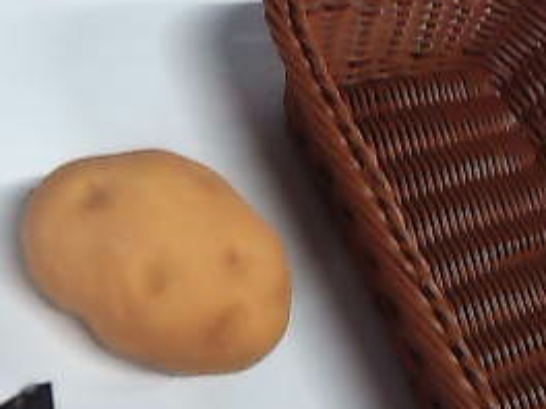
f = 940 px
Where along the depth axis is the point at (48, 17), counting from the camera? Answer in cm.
Approx. 39.0cm

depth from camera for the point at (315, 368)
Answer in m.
Approx. 0.365m

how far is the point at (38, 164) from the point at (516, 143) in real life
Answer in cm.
Approx. 23.1cm

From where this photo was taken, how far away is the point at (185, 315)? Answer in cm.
Approx. 29.3cm

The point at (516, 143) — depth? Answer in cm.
Approx. 45.7cm

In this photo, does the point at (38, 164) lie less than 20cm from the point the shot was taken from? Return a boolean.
False

